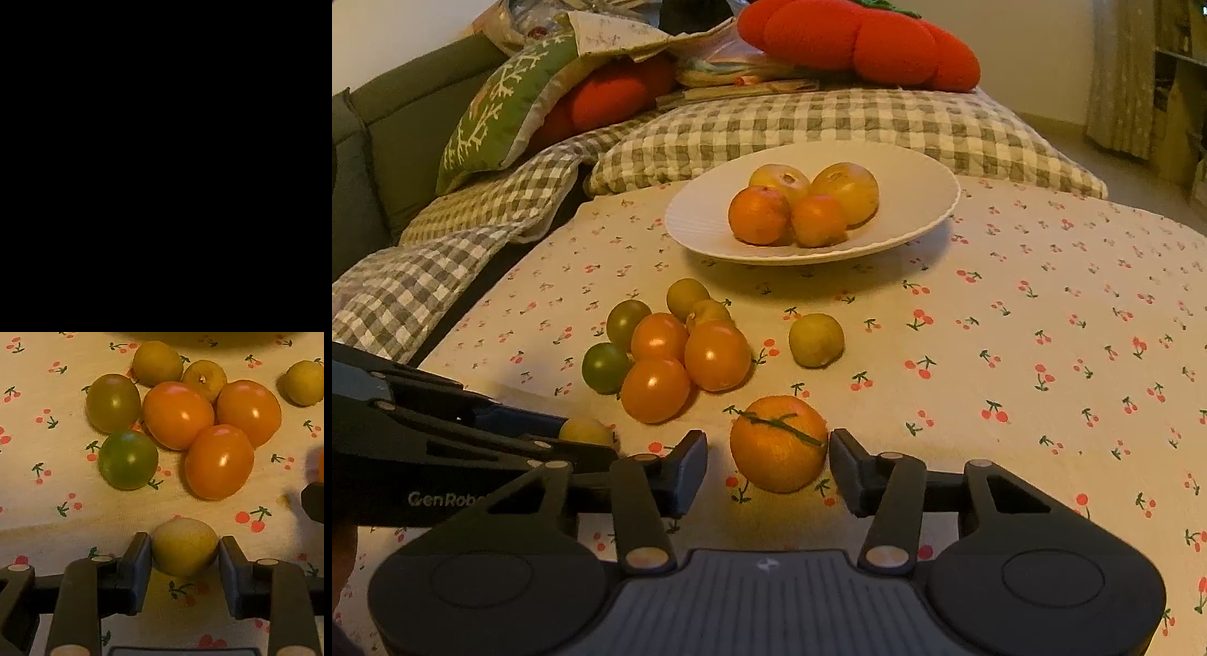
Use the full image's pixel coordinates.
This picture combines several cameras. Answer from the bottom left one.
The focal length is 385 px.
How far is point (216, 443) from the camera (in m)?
0.172
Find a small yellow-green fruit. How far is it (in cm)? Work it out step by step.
Pixel: (184, 547)
Edges: (184, 518), (187, 578)
Span in the image = √((187 - 184)² + (578 - 518)²) = 60 px
Actual span ≈ 2.4 cm
Depth = focal length × actual span / span in the image = 385 × 2.4 / 60 = 15.4 cm
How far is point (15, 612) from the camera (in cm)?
7.4
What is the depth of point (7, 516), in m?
0.169
